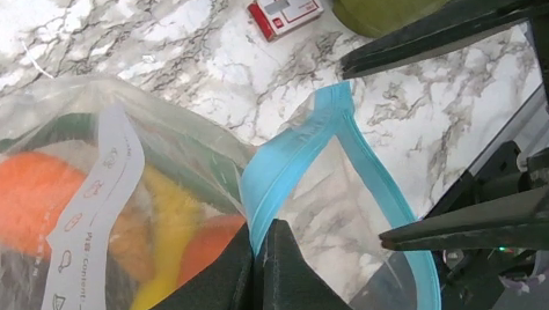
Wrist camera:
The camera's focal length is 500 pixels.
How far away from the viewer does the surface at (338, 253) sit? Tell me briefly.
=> Estimated at 45.0cm.
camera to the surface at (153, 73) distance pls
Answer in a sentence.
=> The camera is 40.6cm from the surface at (153, 73).
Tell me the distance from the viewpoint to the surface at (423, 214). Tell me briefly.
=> Estimated at 51.1cm.
